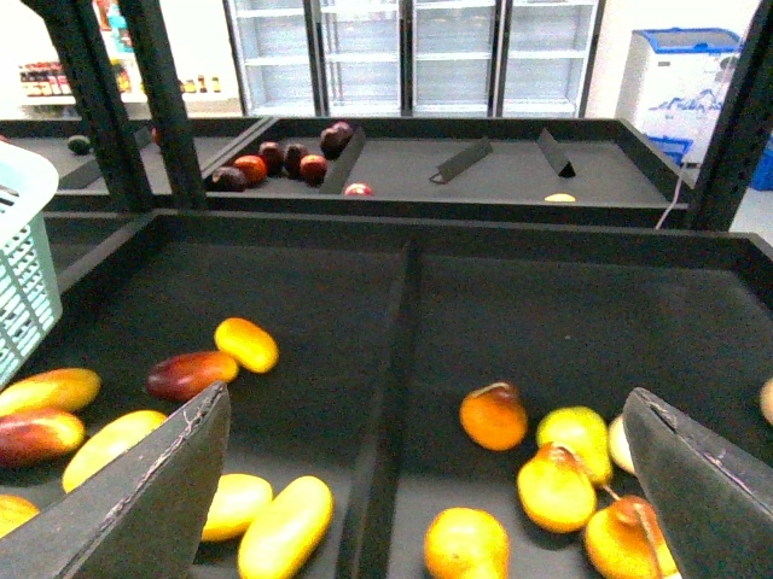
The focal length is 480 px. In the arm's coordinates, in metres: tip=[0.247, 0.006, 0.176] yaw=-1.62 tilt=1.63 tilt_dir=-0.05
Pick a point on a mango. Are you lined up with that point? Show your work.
Mango: pixel (285, 526)
Where the gripper would land if lowered straight down: below the picture
Offset right in the picture ≈ -0.114 m
Offset up in the picture ≈ 0.228 m
Picture right, in the arm's axes = (cos(yaw), sin(yaw)) = (cos(-1.62), sin(-1.62)) = (-0.049, -0.999)
Picture up, in the arm's axes = (-sin(yaw), cos(yaw)) = (0.999, -0.049)
Move = offset right × picture right + offset up × picture up = -0.114 × (-0.049, -0.999) + 0.228 × (0.999, -0.049) = (0.233, 0.103) m
Target = tip + move = (0.247, 0.006) + (0.233, 0.103) = (0.480, 0.109) m
Length of the move = √(0.233² + 0.103²) = 0.255 m
Lined up (within 0.02 m)? 0.255 ≥ 0.02, so no
